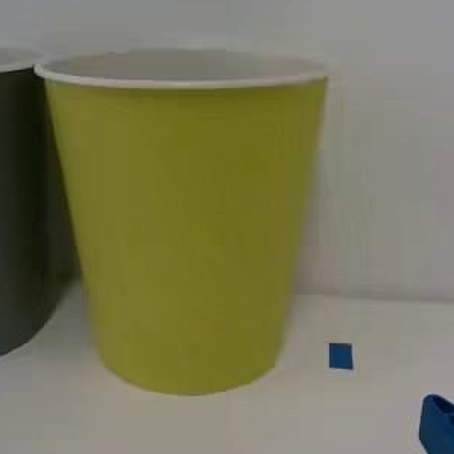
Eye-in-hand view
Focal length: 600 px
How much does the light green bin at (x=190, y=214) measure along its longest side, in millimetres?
284 millimetres
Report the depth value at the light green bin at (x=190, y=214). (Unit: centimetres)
37.1 centimetres
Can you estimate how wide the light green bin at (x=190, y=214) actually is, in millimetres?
162 millimetres
